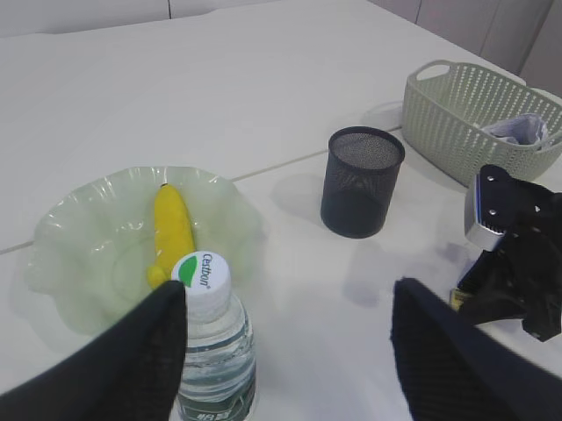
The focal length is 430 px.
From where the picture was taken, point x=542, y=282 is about 12.7 in away.
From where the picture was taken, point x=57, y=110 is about 26.5 in away.
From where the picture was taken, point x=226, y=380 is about 10.8 in away.
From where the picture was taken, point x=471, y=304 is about 15.1 in away.
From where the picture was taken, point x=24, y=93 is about 27.9 in away.
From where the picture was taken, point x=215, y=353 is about 10.2 in away.
